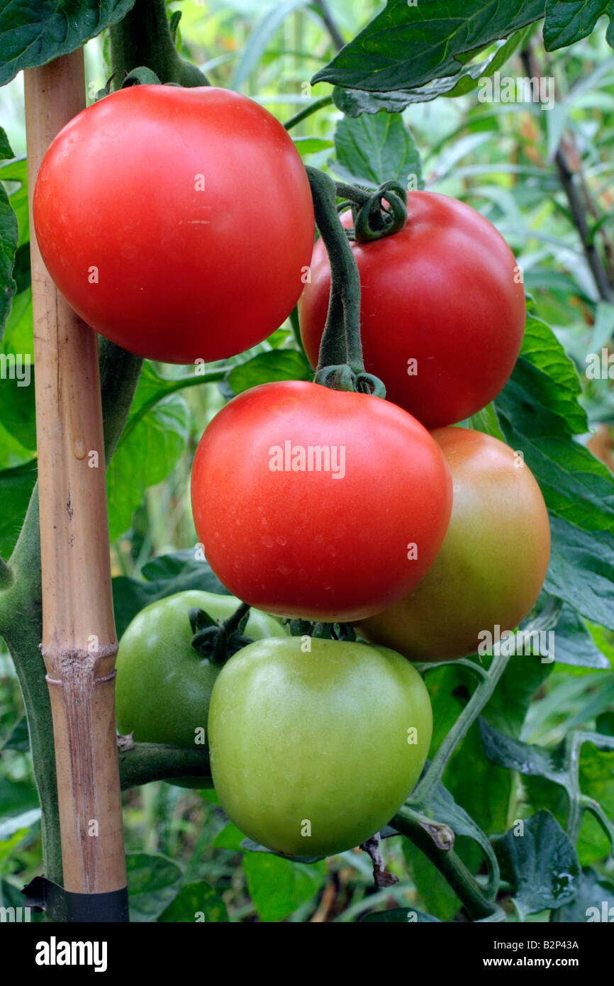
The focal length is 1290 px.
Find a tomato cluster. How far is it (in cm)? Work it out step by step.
Pixel: (300, 452)
Edges: (217, 91), (388, 819)
Apparent size = √((388 − 217)² + (819 − 91)²) = 748 px
Physical size ≈ 19.2 cm
Distance from the camera = focal length × physical size / apparent size = 1290 × 19.2 / 748 = 33.1 cm
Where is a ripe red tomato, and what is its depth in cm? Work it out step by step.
Pixel: (176, 220)
Edges: (73, 119), (280, 323)
Apparent size = √((280 − 73)² + (323 − 119)²) = 291 px
Physical size ≈ 7.1 cm
Distance from the camera = focal length × physical size / apparent size = 1290 × 7.1 / 291 = 31.5 cm
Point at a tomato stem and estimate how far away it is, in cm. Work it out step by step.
Pixel: (342, 301)
Edges: (322, 172), (350, 389)
Apparent size = √((350 − 322)² + (389 − 172)²) = 219 px
Physical size ≈ 5.9 cm
Distance from the camera = focal length × physical size / apparent size = 1290 × 5.9 / 219 = 34.8 cm
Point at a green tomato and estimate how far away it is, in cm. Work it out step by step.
Pixel: (315, 741)
Edges: (219, 796), (422, 680)
Apparent size = √((422 − 219)² + (796 − 680)²) = 234 px
Physical size ≈ 6.2 cm
Distance from the camera = focal length × physical size / apparent size = 1290 × 6.2 / 234 = 34.2 cm
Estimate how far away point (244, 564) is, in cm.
31.9
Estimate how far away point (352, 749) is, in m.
0.335
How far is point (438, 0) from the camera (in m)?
0.353
